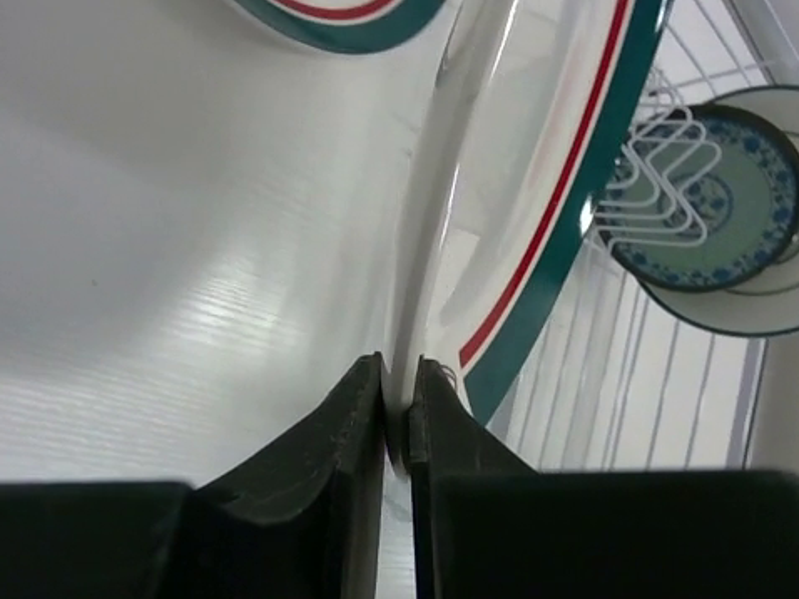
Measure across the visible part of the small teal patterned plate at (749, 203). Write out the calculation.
Real size ≈ 14.5 cm
Edges: (645, 281), (767, 122)
Size in the image = √((767 − 645)² + (281 − 122)²) = 200 px
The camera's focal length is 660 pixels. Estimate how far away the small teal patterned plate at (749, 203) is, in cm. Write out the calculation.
Depth = focal length × real size ÷ size in the image = 660 × 14.5 ÷ 200 = 47.9 cm
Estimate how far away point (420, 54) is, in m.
0.381
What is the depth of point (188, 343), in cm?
29.2
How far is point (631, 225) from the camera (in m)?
0.502
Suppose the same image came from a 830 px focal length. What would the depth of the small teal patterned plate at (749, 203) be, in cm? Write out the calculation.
Depth = focal length × real size ÷ size in the image = 830 × 14.5 ÷ 200 = 60.2 cm
